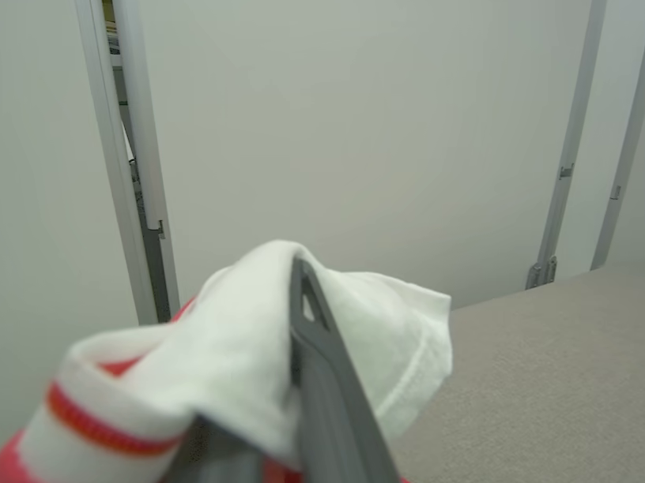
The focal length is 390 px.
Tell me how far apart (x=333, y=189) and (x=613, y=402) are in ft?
1.714

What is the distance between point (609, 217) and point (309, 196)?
0.756 meters

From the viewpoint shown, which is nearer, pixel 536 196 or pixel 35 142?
pixel 35 142

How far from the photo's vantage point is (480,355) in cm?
53.0

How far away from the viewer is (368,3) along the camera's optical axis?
0.662 m

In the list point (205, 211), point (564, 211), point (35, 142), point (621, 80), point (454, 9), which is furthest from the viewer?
point (564, 211)

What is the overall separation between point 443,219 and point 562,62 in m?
0.468

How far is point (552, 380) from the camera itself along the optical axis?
0.476m

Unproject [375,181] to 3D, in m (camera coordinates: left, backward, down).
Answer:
(-0.105, -0.801, -0.121)

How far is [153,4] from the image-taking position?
1.667 feet

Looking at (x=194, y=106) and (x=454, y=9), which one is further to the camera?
(x=454, y=9)

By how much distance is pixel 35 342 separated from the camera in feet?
1.844

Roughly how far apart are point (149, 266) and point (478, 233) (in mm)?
801

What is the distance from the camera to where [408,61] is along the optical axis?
0.738 metres

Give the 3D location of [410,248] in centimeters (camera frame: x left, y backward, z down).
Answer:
(-20.4, -92.5, 1.8)

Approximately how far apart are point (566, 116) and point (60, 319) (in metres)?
1.225

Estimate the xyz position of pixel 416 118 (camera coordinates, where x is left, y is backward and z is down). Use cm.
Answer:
(-18.7, -79.6, -24.6)

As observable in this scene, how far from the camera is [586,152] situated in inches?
38.81

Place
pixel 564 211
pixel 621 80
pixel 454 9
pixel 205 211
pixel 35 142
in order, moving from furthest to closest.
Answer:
pixel 564 211
pixel 621 80
pixel 454 9
pixel 205 211
pixel 35 142

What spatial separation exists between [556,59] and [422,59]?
413mm

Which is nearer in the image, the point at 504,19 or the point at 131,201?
the point at 131,201

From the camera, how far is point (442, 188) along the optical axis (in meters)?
0.902

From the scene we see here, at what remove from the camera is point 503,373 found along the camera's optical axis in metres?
0.489
